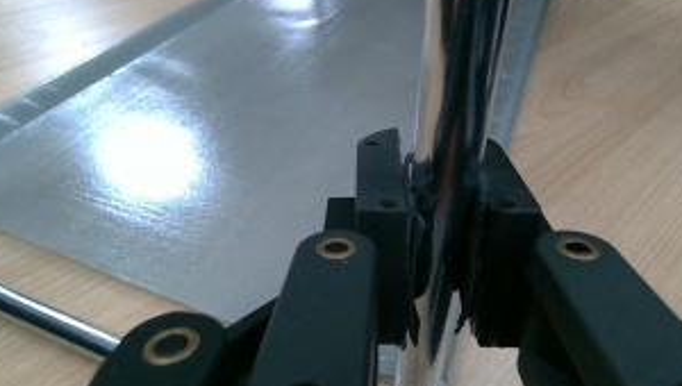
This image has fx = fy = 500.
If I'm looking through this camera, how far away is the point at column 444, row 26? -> roughly 69 millimetres
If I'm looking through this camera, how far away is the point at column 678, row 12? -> roughly 398 millimetres
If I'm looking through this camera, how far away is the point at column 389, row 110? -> roughly 289 millimetres
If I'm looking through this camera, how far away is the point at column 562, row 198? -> roughly 229 millimetres
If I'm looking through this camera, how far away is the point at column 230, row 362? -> roughly 64 millimetres
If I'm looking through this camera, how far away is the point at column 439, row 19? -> roughly 69 millimetres
